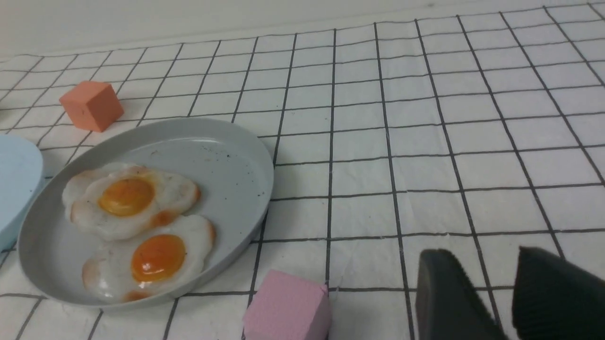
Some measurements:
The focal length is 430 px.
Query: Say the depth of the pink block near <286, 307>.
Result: 0.218 metres
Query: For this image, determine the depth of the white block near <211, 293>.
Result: not in view
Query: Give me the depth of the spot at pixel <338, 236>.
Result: 0.291 metres
